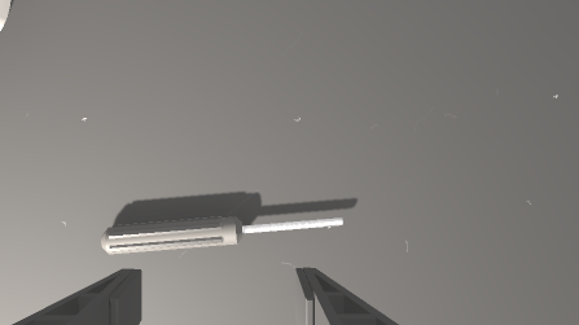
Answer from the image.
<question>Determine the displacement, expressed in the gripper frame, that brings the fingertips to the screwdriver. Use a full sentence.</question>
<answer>In gripper coordinates, the offset from the fingertips to the screwdriver is 0.019 m left, 0.001 m up and 0.080 m forward.</answer>
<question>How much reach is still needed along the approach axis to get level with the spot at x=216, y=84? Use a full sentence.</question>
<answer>Along the tool axis, the spot at x=216, y=84 sits beyond the tool tip by 0.092 m.</answer>
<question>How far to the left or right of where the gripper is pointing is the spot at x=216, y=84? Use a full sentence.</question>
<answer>In the left-right direction, the spot at x=216, y=84 is displaced from the claw by 0.007 m left.</answer>
